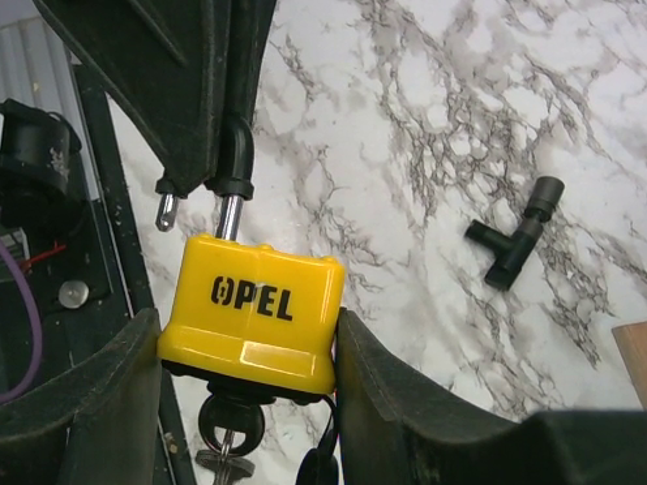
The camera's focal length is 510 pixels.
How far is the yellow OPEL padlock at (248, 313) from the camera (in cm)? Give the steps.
Actual span ≈ 4.1 cm
Opposite edges: (175, 300), (334, 329)
Span in the image = √((334 - 175)² + (329 - 300)²) = 162 px
Distance = focal length × actual span / span in the image = 510 × 4.1 / 162 = 12.9 cm
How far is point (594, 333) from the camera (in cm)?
47.9
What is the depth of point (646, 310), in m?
0.48
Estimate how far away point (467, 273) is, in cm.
50.4
